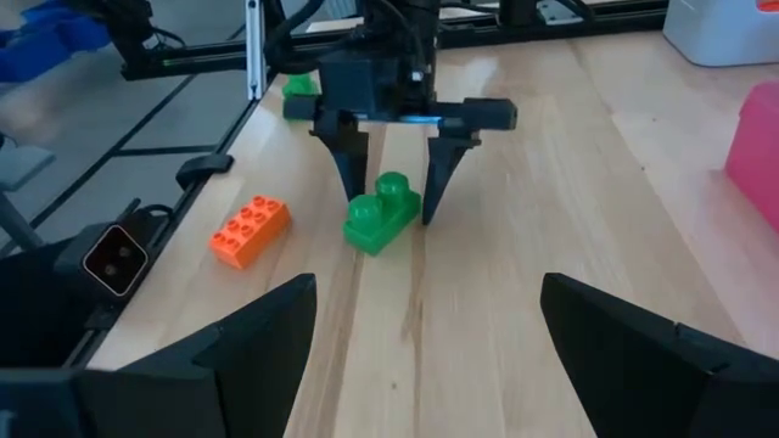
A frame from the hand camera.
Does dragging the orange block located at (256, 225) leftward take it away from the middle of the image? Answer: yes
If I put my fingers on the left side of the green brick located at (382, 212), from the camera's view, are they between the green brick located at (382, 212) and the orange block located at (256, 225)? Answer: yes
